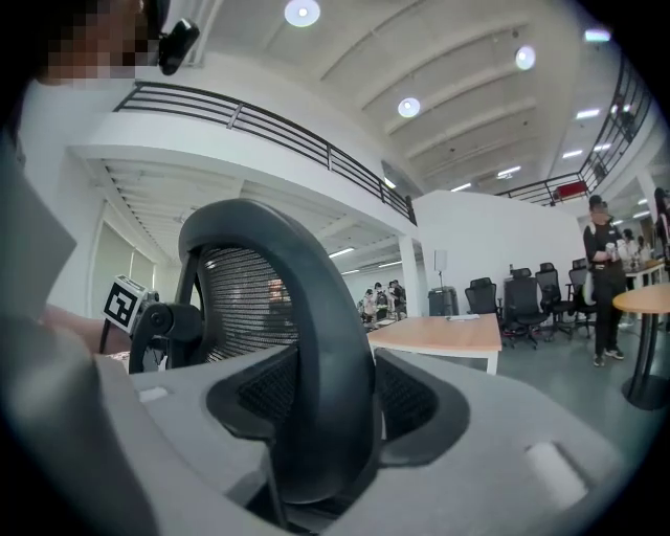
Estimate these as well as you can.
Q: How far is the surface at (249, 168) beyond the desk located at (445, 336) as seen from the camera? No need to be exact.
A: Approximately 0.3 meters
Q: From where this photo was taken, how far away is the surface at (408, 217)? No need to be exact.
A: Approximately 4.1 meters
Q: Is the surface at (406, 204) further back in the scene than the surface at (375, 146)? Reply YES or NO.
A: YES
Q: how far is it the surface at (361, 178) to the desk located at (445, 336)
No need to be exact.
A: Approximately 2.9 meters
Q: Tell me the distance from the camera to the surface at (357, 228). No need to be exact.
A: Approximately 3.5 meters
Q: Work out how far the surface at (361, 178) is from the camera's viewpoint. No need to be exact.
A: Approximately 2.8 meters
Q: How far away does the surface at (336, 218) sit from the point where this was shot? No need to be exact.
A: Approximately 2.9 meters
